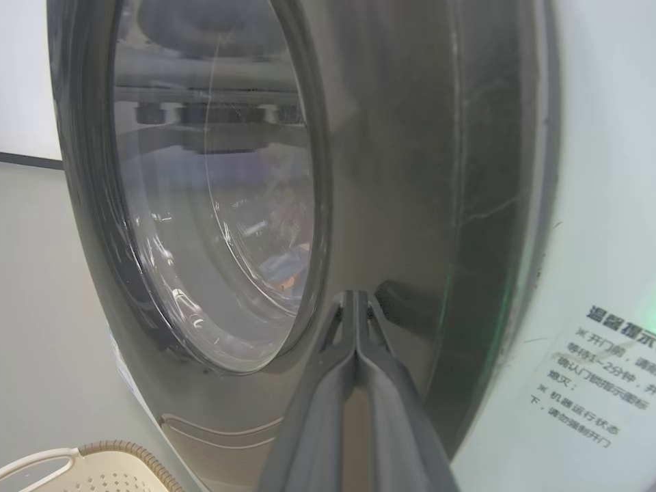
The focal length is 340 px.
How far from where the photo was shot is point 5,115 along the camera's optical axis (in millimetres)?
1265

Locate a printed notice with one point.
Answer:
(612, 375)

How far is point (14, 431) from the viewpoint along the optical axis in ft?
1.629

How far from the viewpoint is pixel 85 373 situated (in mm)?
608

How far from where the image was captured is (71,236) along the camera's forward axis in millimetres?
993

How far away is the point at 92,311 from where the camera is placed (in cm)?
74.7

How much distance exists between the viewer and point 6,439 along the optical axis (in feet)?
1.586

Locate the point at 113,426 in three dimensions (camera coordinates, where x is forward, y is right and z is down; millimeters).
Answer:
(530, -335, 282)

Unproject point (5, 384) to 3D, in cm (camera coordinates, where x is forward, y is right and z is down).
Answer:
(56.0, -53.7, 23.0)

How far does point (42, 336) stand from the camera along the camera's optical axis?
662 mm

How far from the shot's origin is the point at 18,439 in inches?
19.20
